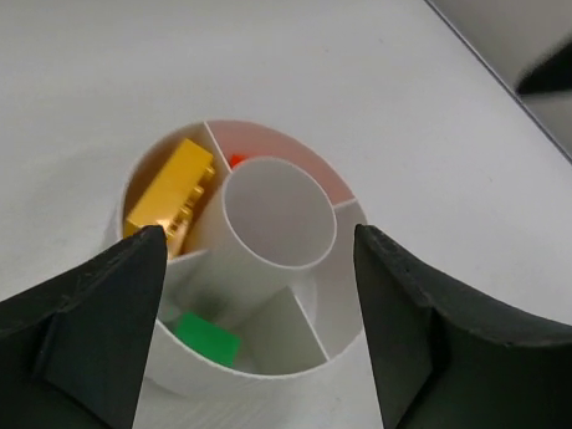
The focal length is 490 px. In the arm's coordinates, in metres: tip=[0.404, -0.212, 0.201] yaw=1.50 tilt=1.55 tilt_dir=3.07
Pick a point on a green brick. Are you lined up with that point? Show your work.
Green brick: pixel (204, 337)
Going straight down, the gripper lands at: (177, 338)
Error right in the image: about 0.017 m
Error up in the image: about 0.007 m
Image right, in the arm's axes = (cos(yaw), sin(yaw)) = (cos(1.50), sin(1.50)) = (0.071, 0.997)
Image up, in the arm's axes = (-sin(yaw), cos(yaw)) = (-0.997, 0.071)
Move = error right * image right + error up * image up = 0.017 * (0.071, 0.997) + 0.007 * (-0.997, 0.071) = (-0.006, 0.017) m
Target = tip + move = (0.404, -0.212) + (-0.006, 0.017) = (0.398, -0.195) m
Distance to move = sqrt((-0.006)^2 + 0.017^2) = 0.018 m
Lined up (within 0.02 m)? 0.018 < 0.02, so yes
